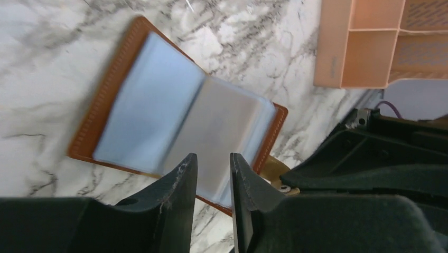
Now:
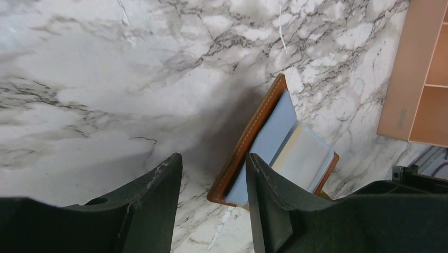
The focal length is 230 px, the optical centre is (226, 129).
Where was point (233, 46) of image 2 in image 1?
[119, 10]
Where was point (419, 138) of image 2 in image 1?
[351, 84]
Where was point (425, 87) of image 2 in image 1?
[349, 33]
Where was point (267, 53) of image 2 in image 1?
[167, 14]
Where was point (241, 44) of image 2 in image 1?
[130, 7]
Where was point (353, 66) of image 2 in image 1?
[276, 18]
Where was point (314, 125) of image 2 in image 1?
[244, 86]
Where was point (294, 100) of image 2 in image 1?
[214, 63]
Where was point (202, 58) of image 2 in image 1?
[78, 29]
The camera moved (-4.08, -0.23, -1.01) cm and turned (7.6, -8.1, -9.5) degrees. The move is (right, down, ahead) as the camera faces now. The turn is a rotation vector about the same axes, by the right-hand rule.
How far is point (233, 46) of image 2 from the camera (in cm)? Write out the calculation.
Same point in image 1: (119, 10)
Lens distortion: small
Without the rotation = (119, 10) rotated by (-7.6, 8.1, 9.5) degrees = (177, 39)
Parallax in x = 177 - 233 = -56 px
Pixels from centre = 177 - 226 = -49 px
Depth = (focal length × move right - pixels from centre × move ahead) / parallax = (230 × (-4.08) - (-49) × (-1.01)) / (-56) = (-938.4 - 49.49) / (-56) = -987.89 / (-56) = 17.6 cm
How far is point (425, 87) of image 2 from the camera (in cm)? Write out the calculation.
Same point in image 1: (349, 33)
Lens distortion: small
Without the rotation = (349, 33) rotated by (-7.6, 8.1, 9.5) degrees = (401, 85)
Parallax in x = 401 - 425 = -24 px
Pixels from centre = 401 - 226 = 175 px
Depth = (focal length × move right - pixels from centre × move ahead) / parallax = (230 × (-4.08) - 175 × (-1.01)) / (-24) = (-938.4 - (-176.75)) / (-24) = -761.65 / (-24) = 31.7 cm
